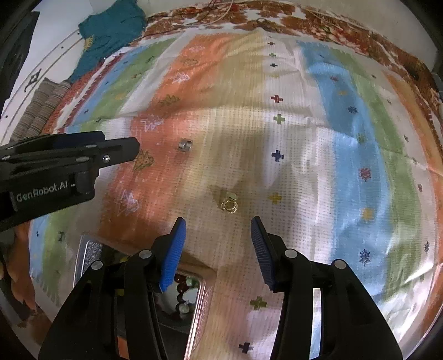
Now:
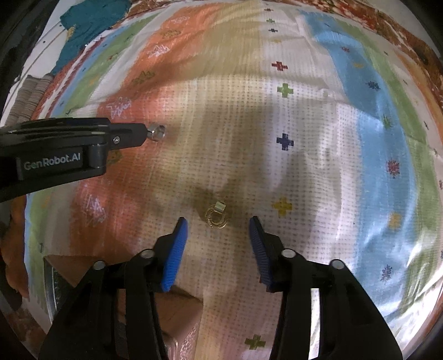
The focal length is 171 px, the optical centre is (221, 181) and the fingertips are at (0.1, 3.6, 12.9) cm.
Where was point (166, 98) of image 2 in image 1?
[192, 120]
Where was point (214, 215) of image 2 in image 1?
[228, 203]
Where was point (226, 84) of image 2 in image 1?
[237, 113]
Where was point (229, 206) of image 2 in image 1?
[239, 198]
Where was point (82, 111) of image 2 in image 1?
[115, 121]
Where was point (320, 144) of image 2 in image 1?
[302, 157]
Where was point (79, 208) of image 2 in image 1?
[112, 199]
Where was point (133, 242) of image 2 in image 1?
[163, 225]
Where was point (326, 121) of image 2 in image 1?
[308, 141]
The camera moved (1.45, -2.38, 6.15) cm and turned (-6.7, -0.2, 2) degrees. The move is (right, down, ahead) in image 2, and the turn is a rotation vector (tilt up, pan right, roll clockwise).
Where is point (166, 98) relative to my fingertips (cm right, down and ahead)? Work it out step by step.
Same point in image 1: (192, 120)
Lens distortion: too large to triangulate
Depth ≈ 16.2 cm
Right of the camera ≈ -5.9 cm
Down from the camera ≈ -9.0 cm
Offset = (right, down, depth) - fingertips = (-5.9, -9.0, 16.2) - (0.1, 3.6, 12.9) = (-6.0, -12.6, 3.3) cm
Between the fingers? no
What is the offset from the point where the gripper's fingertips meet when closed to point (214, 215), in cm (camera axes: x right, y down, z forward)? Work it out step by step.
Same point in image 1: (228, 203)
Lens distortion: small
With the camera's turn undone = (228, 203) rotated by (6.7, 0.2, -2) degrees = (229, 183)
Shift in y = 183 - 215 = -32 px
Pixels from centre = 183 - 181 = 2 px
Depth = (focal length · move down - pixels from centre · move ahead) / shift = (171 · (-2.38) - 2 · 6.15) / (-32) = (-406.98 - 12.3) / (-32) = -419.28 / (-32) = 13.1 cm
Right of the camera = (x - centre x) · depth / focal length = (214 - 221) · 13.1 / 171 = -0.5 cm
Down from the camera = (y - centre y) · depth / focal length = (215 - 181) · 13.1 / 171 = 2.6 cm
Offset = (right, down, depth) - fingertips = (-0.5, 2.6, 13.1) - (0.1, 3.6, 12.9) = (-0.6, -1.0, 0.2) cm
Between the fingers? yes
